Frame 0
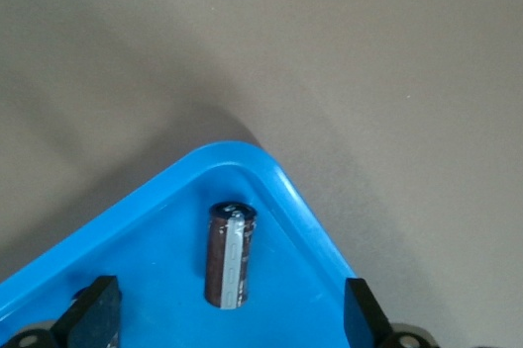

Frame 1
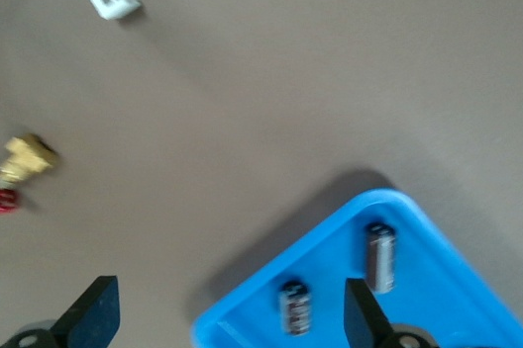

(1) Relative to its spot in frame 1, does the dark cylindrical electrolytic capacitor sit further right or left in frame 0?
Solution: left
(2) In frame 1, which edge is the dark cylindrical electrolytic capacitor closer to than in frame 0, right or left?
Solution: right
